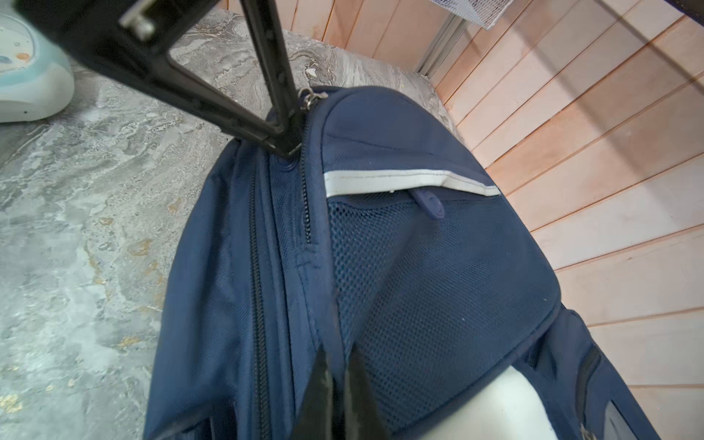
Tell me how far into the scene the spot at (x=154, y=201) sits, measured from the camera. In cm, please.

The camera is 21.8 cm from the spot at (x=154, y=201).

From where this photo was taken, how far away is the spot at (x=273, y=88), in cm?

Maybe 10.4 cm.

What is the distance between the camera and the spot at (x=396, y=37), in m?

Close to 0.557 m.

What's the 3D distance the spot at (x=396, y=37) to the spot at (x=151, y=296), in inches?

Best guess: 25.0 in.

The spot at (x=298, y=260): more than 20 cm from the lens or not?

nope

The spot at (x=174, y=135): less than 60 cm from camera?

yep

